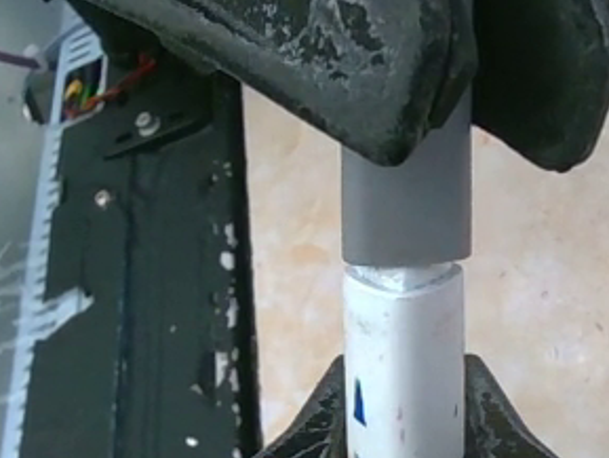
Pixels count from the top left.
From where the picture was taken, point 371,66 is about 0.072 m away.
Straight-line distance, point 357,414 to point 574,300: 0.282 m.
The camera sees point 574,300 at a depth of 0.357 m.
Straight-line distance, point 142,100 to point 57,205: 0.078 m.
